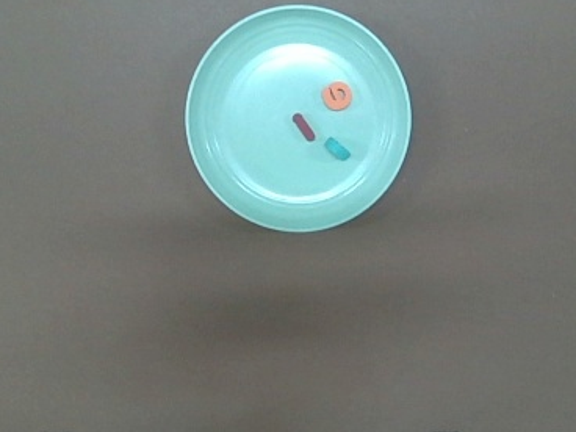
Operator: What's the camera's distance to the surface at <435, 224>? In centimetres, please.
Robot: 57.5 cm
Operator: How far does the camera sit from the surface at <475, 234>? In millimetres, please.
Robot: 576 mm
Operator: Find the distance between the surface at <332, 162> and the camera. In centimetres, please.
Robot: 55.7 cm
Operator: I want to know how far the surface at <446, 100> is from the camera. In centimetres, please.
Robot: 54.9 cm
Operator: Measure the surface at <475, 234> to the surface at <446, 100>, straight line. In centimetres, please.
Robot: 12.9 cm
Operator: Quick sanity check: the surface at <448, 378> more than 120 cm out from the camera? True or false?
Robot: false
